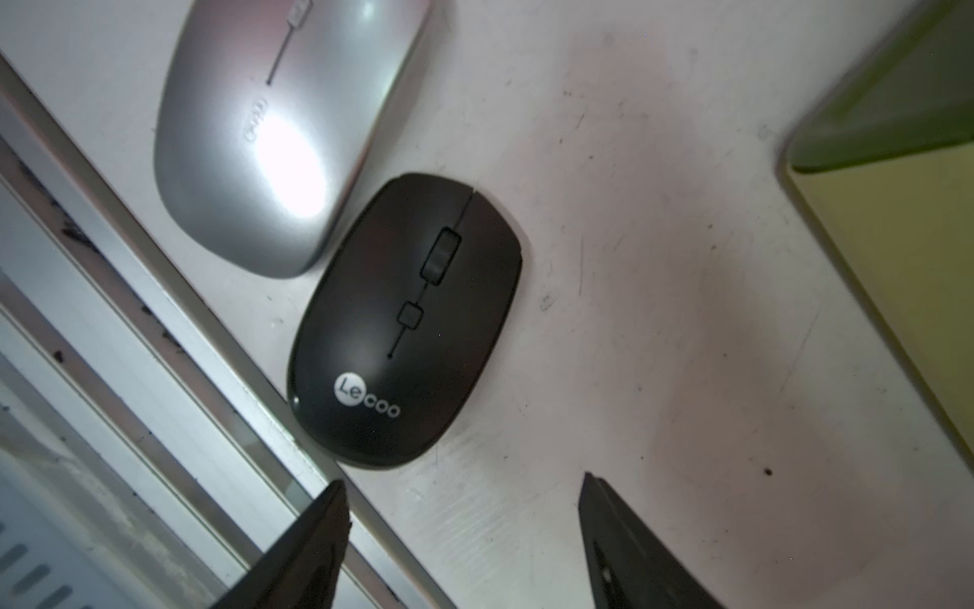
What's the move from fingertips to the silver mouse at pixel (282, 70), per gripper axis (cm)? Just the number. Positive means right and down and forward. (-5.3, -9.9, +4.8)
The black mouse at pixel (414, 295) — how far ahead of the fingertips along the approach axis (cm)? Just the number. 3.2
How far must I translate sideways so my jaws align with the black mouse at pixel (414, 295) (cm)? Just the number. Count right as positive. -1.8
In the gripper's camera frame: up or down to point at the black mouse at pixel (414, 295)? up
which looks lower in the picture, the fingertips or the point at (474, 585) the point at (474, 585)
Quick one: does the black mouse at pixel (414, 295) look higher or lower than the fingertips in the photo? higher
